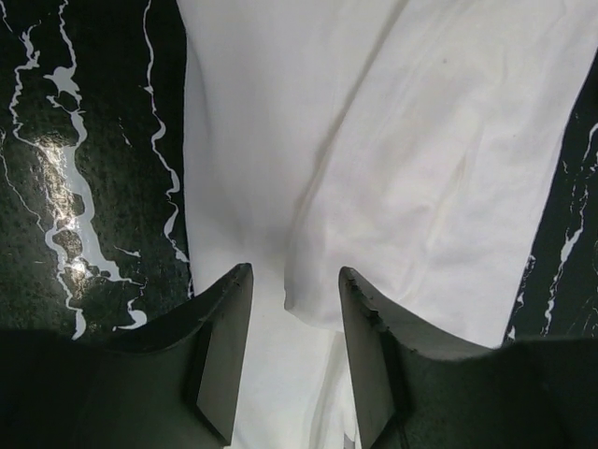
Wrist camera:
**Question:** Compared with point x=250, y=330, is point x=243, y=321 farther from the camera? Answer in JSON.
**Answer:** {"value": false}

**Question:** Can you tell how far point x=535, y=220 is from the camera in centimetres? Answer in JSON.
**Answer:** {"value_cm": 24.4}

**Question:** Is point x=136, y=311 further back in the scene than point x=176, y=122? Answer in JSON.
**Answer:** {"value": true}

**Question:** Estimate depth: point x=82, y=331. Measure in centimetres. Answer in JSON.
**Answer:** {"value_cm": 16.9}

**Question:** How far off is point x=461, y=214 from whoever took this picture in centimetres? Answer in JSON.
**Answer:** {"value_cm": 21.9}

